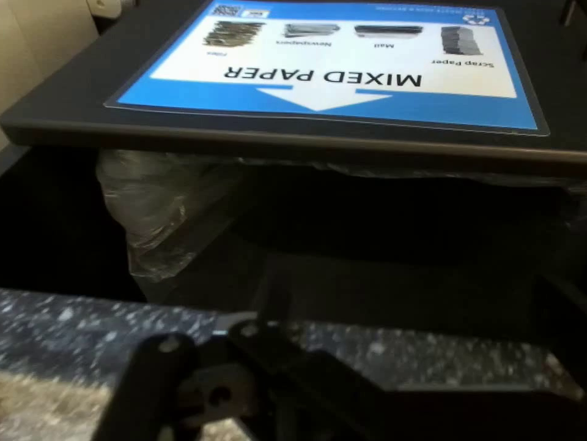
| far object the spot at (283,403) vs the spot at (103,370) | The spot at (103,370). |
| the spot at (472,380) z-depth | 13.8 cm. |
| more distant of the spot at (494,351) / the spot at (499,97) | The spot at (499,97). |
